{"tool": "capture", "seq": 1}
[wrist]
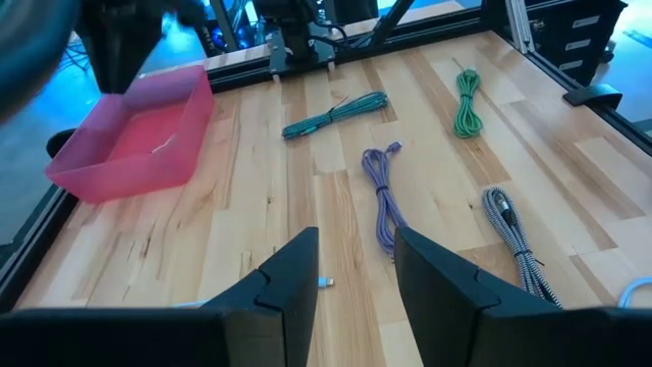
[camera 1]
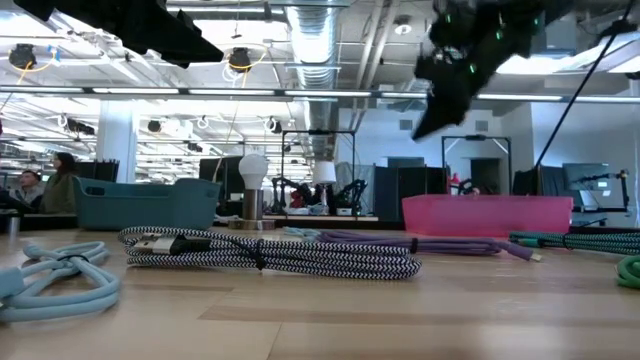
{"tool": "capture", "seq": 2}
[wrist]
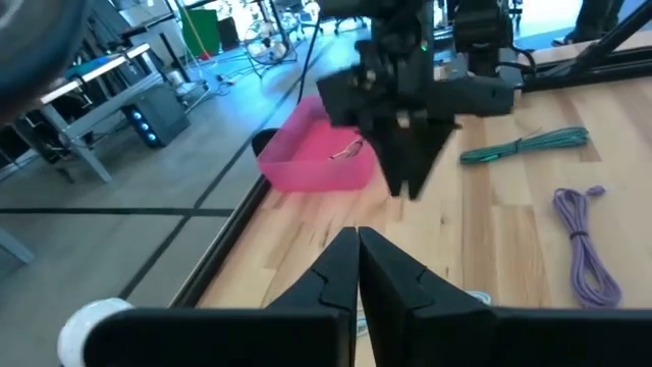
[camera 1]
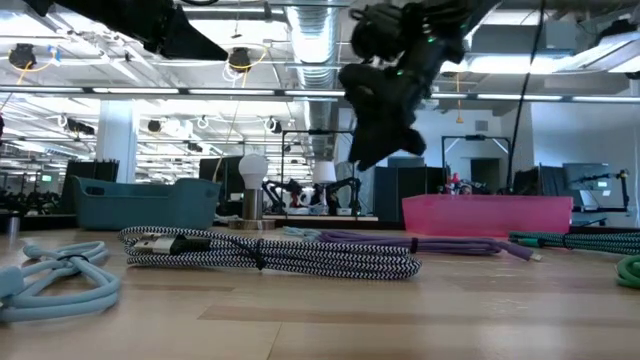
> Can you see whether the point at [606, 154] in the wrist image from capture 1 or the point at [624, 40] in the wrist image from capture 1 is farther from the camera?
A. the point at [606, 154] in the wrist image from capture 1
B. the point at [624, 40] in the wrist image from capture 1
B
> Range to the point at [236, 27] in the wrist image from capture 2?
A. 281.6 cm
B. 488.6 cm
B
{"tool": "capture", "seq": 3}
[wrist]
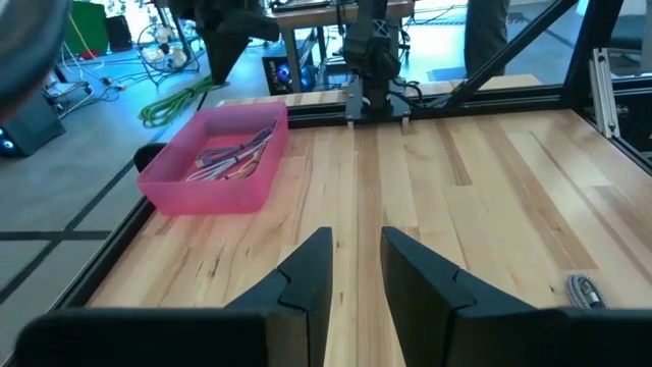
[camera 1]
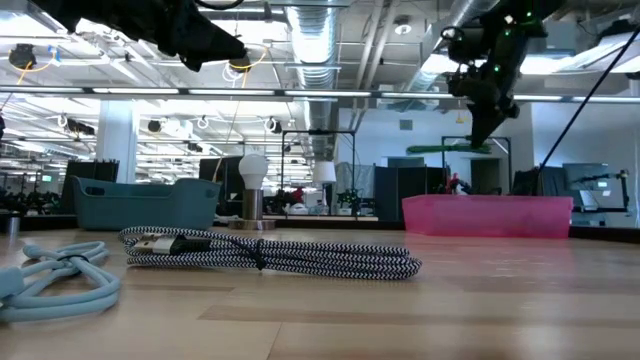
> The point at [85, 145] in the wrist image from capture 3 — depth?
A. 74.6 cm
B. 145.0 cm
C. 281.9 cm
C
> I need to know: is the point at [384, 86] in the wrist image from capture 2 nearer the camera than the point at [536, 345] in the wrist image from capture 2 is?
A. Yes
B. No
B
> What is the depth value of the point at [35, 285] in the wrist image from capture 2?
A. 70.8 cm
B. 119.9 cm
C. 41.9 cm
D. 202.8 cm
D
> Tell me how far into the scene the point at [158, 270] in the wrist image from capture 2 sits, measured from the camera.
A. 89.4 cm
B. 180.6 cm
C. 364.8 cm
B
